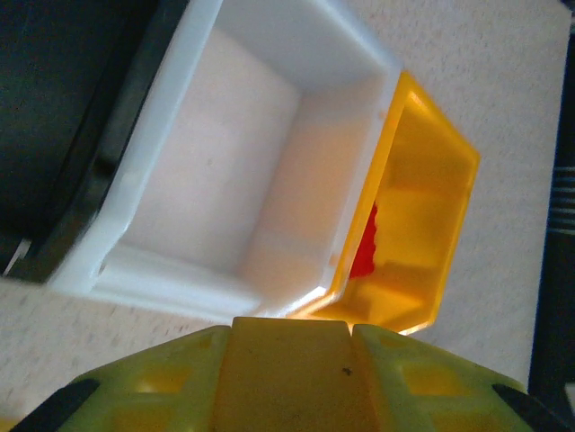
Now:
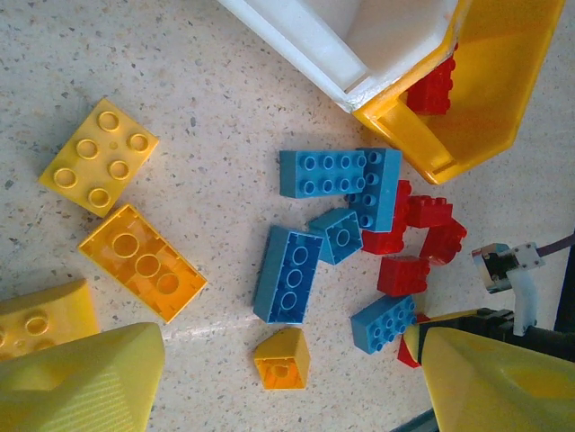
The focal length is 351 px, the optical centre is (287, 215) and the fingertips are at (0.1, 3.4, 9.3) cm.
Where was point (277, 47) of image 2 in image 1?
[165, 310]
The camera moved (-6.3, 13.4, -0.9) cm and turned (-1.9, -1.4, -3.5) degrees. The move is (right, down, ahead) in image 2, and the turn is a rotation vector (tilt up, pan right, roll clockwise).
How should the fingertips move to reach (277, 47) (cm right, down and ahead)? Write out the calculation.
In image 1: (165, 310)
Lens distortion: small
Without the rotation = (165, 310) rotated by (1.9, 1.4, 3.5) degrees = (170, 290)
Disparity in y = 290 − 47 = 243 px
Pixels from centre = 290 − 215 = 75 px
Depth = (focal length × move down − pixels from centre × move ahead) / disparity = (351 × 13.4 − 75 × (-0.9)) / 243 = (4703.4 − (-67.5)) / 243 = 4770.9 / 243 = 19.6 cm
Right of the camera = (x − centre x) × depth / focal length = (277 − 287) × 19.6 / 351 = -0.6 cm
Down from the camera = (y − centre y) × depth / focal length = (47 − 215) × 19.6 / 351 = -9.4 cm
Offset = (right, down, depth) − fingertips = (-0.6, -9.4, 19.6) − (0.1, 3.4, 9.3) = (-0.7, -12.8, 10.3) cm
Would closing now pinch that exact spot? no
